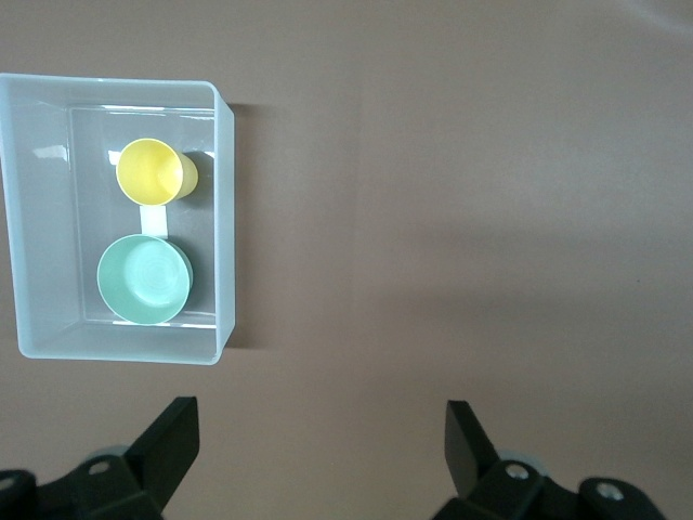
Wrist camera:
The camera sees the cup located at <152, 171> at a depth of 53.9 cm.
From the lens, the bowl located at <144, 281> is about 58.7 cm away.
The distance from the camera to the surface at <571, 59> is 54.1 cm.
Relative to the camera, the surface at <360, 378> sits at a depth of 60.9 cm.
